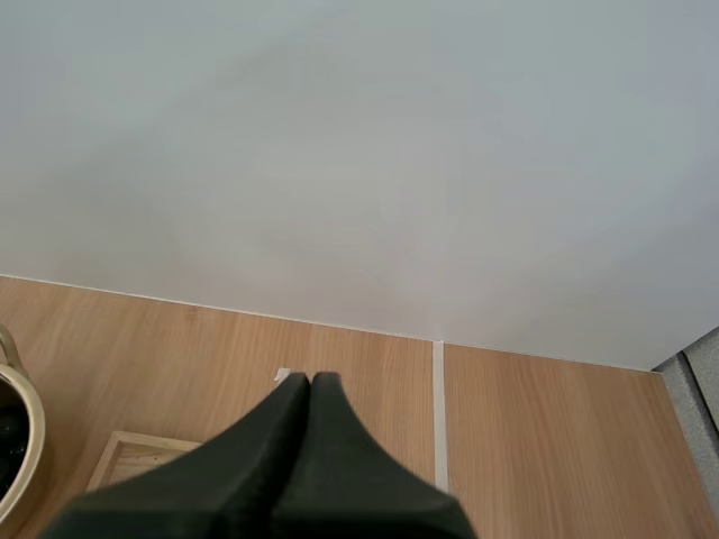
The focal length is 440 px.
How far off is point [530, 432] from whoever took this picture (m)?

0.443 metres

Estimate the camera's range to point [37, 473]. Use m.

0.336 metres

Where along the depth axis is point [69, 390], counting from the camera (m)?

0.410 metres

Point [609, 101] — depth (m)?

0.255 metres

How far back from the lens is point [698, 84] (m)?

0.242 metres

i need the depth for point [272, 183]
Use m.

0.330 metres

